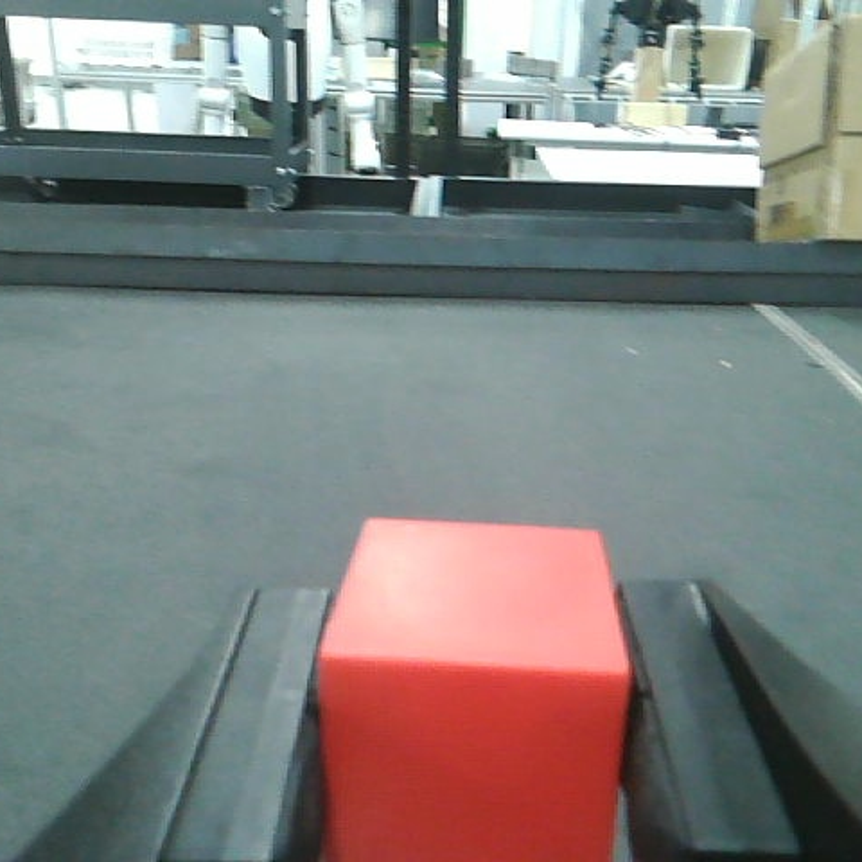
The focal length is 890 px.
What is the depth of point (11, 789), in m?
0.381
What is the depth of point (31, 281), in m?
1.060
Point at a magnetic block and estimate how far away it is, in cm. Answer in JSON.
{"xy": [476, 672], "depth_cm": 9.7}
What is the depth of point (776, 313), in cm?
105.2
